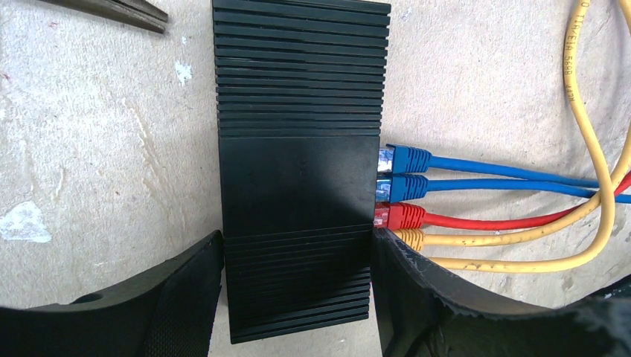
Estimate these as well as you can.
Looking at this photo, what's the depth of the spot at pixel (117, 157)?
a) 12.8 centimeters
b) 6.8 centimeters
a
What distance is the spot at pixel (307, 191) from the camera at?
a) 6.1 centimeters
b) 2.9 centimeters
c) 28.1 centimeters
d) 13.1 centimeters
d
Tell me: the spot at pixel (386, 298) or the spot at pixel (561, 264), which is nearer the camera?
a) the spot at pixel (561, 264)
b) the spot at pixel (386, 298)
b
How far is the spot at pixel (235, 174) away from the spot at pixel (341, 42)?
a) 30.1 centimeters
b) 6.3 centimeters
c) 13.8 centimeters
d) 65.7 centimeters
b
